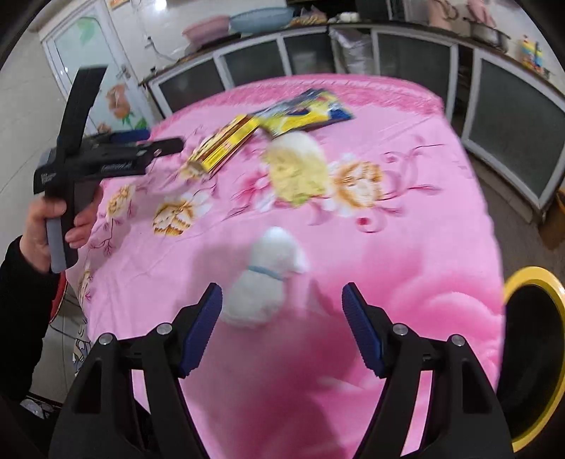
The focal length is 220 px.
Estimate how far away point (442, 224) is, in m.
0.182
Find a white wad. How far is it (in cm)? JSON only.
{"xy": [261, 282], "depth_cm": 15.5}
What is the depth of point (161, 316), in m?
0.181
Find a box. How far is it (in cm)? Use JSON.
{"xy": [226, 145], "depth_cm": 29.4}
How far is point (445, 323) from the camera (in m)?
0.126
